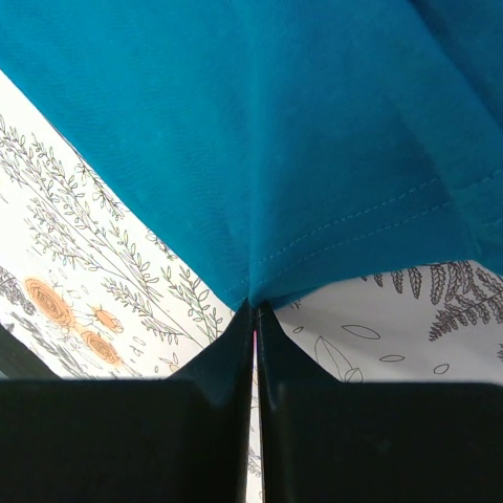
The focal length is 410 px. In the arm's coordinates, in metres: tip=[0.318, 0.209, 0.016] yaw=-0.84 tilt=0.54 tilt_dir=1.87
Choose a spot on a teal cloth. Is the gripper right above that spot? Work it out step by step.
Teal cloth: pixel (311, 144)
Where the gripper would land: (259, 303)
Offset right in the picture ≈ 0.016 m
Offset up in the picture ≈ 0.065 m
Picture right, in the arm's axes = (cos(yaw), sin(yaw)) = (cos(-0.84), sin(-0.84)) = (0.667, -0.745)
Picture up, in the arm's axes = (-sin(yaw), cos(yaw)) = (0.745, 0.667)
Move = offset right × picture right + offset up × picture up = 0.016 × (0.667, -0.745) + 0.065 × (0.745, 0.667) = (0.059, 0.031) m
Target = tip + move = (0.318, 0.209) + (0.059, 0.031) = (0.377, 0.240) m
Length of the move = √(0.059² + 0.031²) = 0.067 m
Lined up (within 0.02 m)? 0.067 ≥ 0.02, so no
